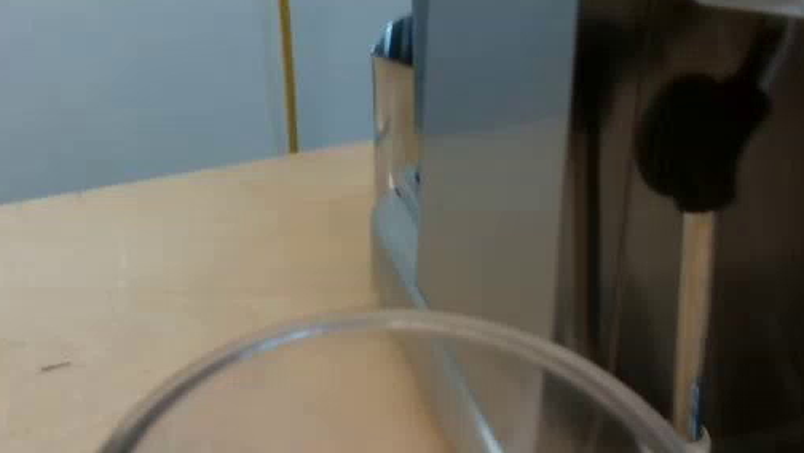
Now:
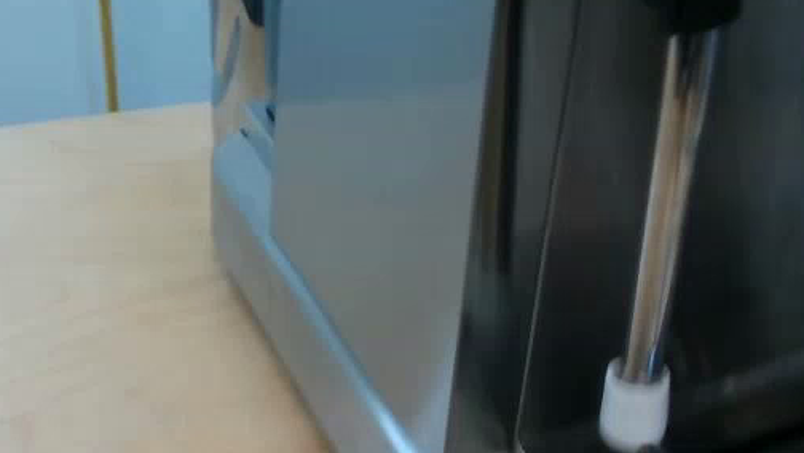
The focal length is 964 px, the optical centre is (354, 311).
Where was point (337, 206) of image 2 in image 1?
[460, 280]
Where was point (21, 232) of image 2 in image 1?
[222, 266]
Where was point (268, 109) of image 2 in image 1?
[416, 174]
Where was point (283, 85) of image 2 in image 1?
[422, 177]
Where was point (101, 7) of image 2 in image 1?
[285, 21]
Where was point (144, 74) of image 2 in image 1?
[323, 78]
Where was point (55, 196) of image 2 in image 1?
[247, 233]
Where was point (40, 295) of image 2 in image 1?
[237, 322]
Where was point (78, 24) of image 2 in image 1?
[266, 38]
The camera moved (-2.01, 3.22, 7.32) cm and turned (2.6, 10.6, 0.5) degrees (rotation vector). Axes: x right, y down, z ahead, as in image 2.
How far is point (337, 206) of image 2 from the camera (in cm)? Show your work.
In image 1: (460, 280)
Lens distortion: small
With the camera's turn undone = (460, 280) rotated by (-2.6, -10.6, -0.5) degrees = (281, 324)
Parallax in y = 324 - 206 = 118 px
Pixels from centre = 324 - 311 = 13 px
Depth = (focal length * move down - pixels from centre * move ahead) / parallax = (964 * 3.22 - 13 * 7.32) / 118 = (3104.08 - 95.16) / 118 = 3008.92 / 118 = 25.5 cm
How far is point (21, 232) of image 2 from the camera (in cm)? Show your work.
In image 1: (222, 266)
Lens distortion: small
With the camera's turn undone = (222, 266) rotated by (-2.6, -10.6, -0.5) degrees = (33, 311)
Parallax in y = 311 - 232 = 79 px
Pixels from centre = 311 - 311 = 0 px
Depth = (focal length * move down - pixels from centre * move ahead) / parallax = (964 * 3.22 - 0 * 7.32) / 79 = (3104.08 - 0) / 79 = 3104.08 / 79 = 39.3 cm
